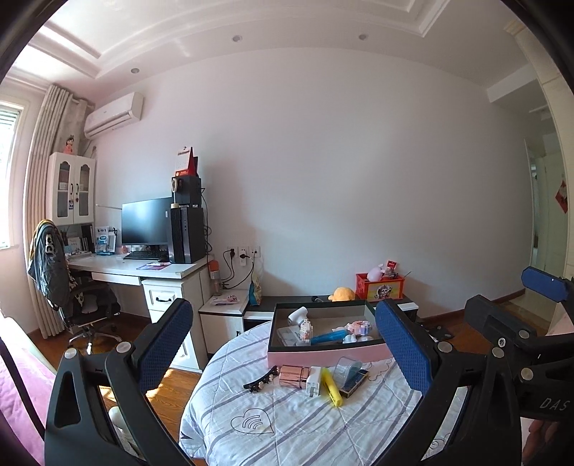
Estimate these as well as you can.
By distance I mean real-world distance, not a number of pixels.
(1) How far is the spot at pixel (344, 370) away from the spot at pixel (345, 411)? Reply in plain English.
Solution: Between the spot at pixel (344, 370) and the spot at pixel (345, 411), the distance is 8 cm.
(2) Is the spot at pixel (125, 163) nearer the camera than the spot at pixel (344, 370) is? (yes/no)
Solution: no
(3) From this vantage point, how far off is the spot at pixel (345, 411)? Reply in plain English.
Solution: The picture puts the spot at pixel (345, 411) at a depth of 27 cm.
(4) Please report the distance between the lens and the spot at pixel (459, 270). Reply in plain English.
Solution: The spot at pixel (459, 270) sits 159 cm from the camera.
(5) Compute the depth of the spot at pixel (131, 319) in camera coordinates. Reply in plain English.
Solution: The estimated depth of the spot at pixel (131, 319) from the camera is 178 cm.
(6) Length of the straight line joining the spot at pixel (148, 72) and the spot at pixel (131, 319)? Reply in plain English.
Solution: A string stretched from the spot at pixel (148, 72) to the spot at pixel (131, 319) would measure 259 cm.
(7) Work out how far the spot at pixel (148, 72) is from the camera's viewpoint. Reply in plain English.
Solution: From the lens, the spot at pixel (148, 72) is about 150 cm away.
